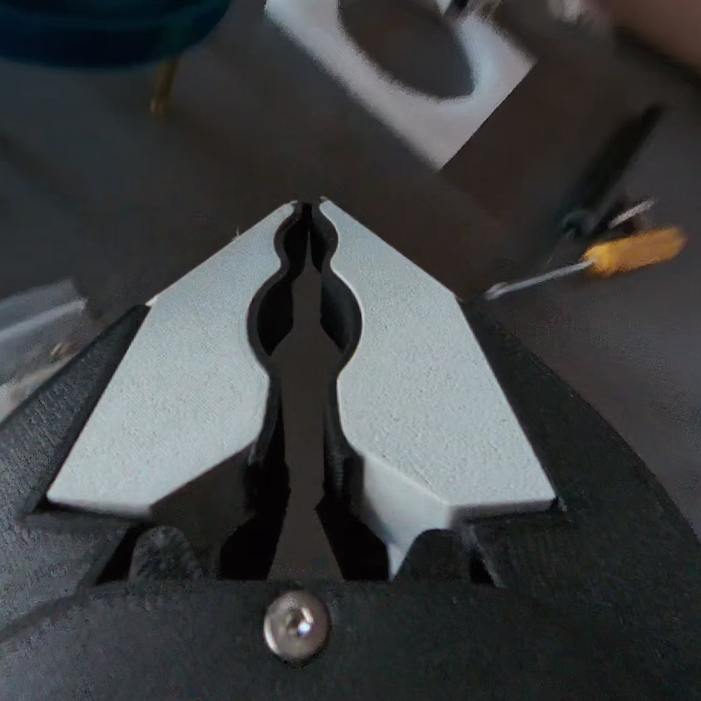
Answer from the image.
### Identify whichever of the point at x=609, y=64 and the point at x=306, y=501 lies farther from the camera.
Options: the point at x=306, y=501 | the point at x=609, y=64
the point at x=609, y=64

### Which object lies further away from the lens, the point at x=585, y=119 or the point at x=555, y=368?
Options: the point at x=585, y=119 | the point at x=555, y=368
the point at x=585, y=119

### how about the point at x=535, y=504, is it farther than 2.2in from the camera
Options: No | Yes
Yes

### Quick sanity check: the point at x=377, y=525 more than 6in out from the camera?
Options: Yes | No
No

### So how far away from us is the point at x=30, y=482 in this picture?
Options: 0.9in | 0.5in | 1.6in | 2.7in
2.7in

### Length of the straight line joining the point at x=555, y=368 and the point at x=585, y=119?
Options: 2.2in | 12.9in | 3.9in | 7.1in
7.1in

